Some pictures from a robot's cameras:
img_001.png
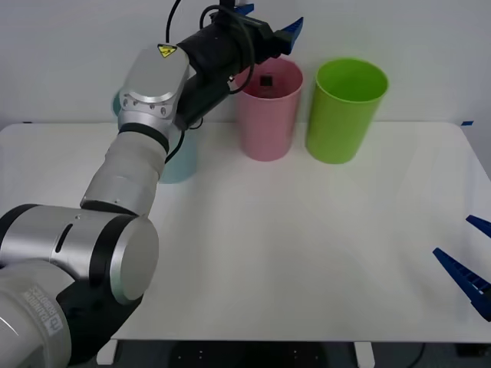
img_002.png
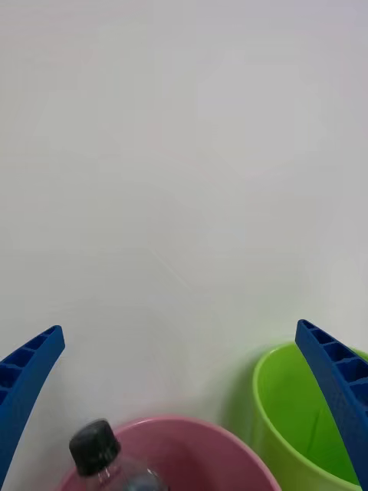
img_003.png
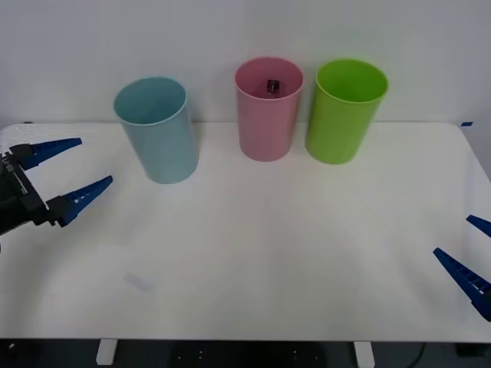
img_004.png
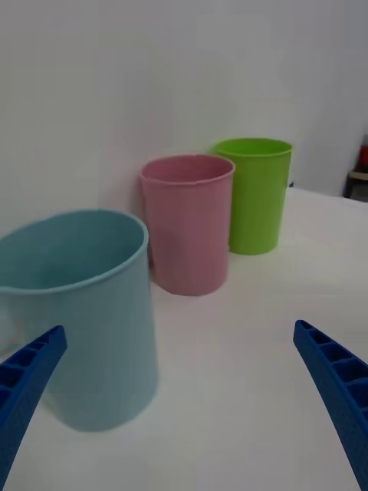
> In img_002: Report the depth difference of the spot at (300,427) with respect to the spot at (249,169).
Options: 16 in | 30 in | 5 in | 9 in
5 in
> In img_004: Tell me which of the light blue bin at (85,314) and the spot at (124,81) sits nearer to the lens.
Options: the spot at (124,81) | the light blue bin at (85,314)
the light blue bin at (85,314)
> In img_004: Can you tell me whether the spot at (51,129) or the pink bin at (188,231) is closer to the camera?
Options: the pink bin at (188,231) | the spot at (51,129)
the spot at (51,129)
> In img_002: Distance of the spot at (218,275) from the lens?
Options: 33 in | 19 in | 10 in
10 in
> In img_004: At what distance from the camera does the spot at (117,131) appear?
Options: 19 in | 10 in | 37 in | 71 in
19 in
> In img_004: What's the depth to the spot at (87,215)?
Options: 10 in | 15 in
15 in
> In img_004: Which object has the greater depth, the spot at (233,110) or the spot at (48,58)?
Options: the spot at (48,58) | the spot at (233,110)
the spot at (233,110)
